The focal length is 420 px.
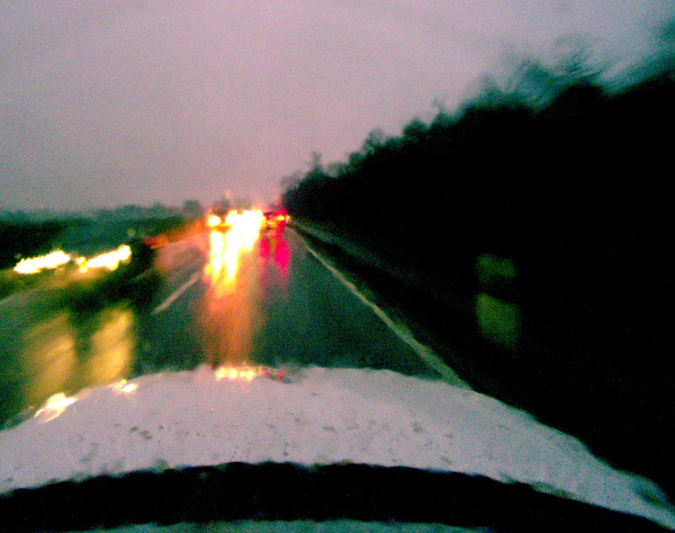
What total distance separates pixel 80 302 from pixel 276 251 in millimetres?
16648

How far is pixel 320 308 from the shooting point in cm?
668

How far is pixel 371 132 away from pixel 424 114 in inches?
336

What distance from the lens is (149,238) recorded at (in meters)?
9.65

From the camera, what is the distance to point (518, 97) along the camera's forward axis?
43.4ft

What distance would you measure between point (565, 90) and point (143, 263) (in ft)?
39.1

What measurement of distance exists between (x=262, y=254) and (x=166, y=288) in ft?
55.3

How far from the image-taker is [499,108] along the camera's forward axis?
48.9 feet

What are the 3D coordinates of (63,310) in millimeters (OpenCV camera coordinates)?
(-5712, 969, 8116)

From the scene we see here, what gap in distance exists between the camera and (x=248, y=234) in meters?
24.2

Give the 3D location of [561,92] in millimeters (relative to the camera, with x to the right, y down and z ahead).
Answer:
(6054, -4712, 12080)

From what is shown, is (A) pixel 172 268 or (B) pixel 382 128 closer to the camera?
(A) pixel 172 268

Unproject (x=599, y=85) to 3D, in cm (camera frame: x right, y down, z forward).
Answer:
(744, -517, 1288)

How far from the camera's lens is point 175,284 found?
26.4ft

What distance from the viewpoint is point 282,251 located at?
24.8 meters

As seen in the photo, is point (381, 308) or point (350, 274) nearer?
point (381, 308)

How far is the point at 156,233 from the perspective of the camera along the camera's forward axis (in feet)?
32.4

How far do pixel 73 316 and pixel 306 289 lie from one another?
4881mm

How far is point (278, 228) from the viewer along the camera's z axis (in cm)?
2459

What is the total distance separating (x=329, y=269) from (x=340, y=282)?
79.0 inches

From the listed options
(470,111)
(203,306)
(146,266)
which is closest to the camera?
(203,306)

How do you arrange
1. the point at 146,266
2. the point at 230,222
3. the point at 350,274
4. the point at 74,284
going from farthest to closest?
the point at 230,222
the point at 350,274
the point at 146,266
the point at 74,284

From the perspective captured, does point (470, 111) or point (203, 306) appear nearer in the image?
point (203, 306)
